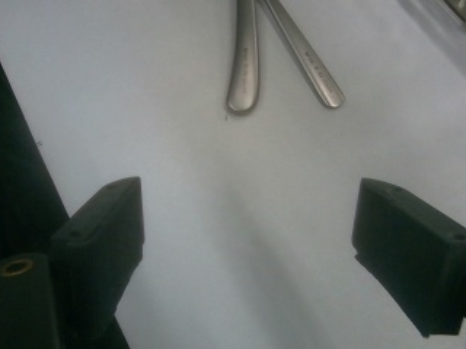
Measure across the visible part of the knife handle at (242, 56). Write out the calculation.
Real size ≈ 1.4 cm
Opposite edges: (234, 56), (258, 58)
Size in pixels = √((258 - 234)² + (58 - 56)²) = 24 px
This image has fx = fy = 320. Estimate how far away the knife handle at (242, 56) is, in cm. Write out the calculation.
Depth = focal length × real size / size in pixels = 320 × 1.4 / 24 = 18.7 cm
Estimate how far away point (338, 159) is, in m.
0.178
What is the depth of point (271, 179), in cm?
17.5
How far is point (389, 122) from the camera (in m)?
0.183
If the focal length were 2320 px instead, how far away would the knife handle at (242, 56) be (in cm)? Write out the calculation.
Depth = focal length × real size / size in pixels = 2320 × 1.4 / 24 = 135.3 cm
